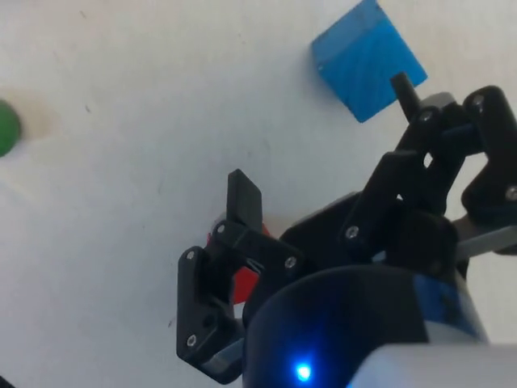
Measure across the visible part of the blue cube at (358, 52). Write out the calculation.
Physical span ≈ 6.4 cm
Opposite edges: (337, 22), (392, 101)
Apparent span = √((392 − 337)² + (101 − 22)²) = 96 px
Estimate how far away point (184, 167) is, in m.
0.398
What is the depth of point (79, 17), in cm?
32.7
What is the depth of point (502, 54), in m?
0.344
